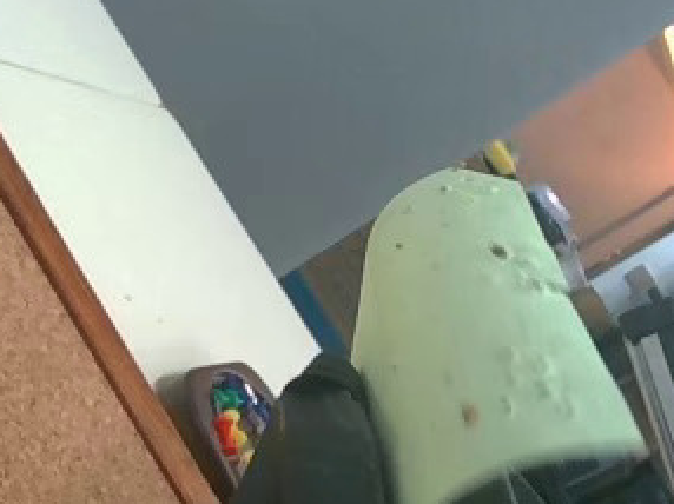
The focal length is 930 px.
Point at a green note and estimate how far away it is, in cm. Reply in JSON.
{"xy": [486, 378], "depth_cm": 8.2}
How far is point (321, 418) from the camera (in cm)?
8.0
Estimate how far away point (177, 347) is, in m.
0.362
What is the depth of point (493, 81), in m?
0.912
